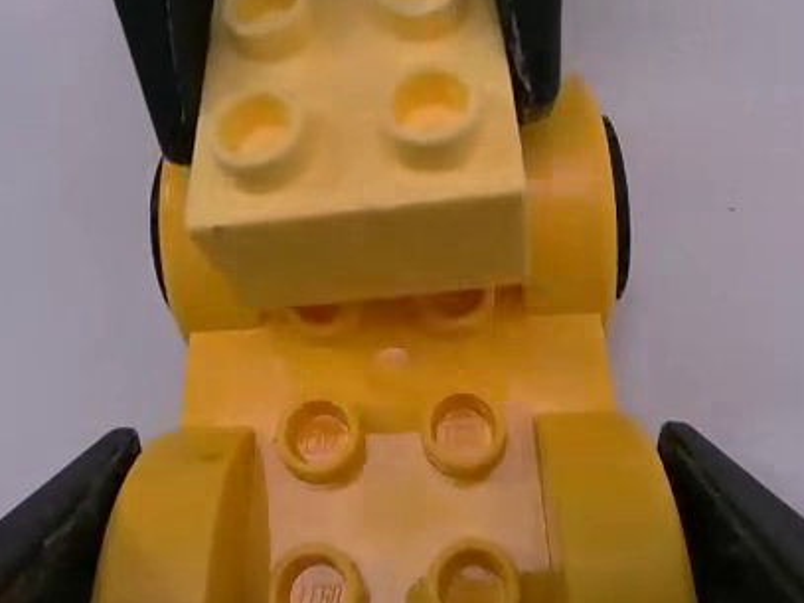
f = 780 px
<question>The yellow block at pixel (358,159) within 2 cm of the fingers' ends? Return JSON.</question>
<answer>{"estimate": false}</answer>
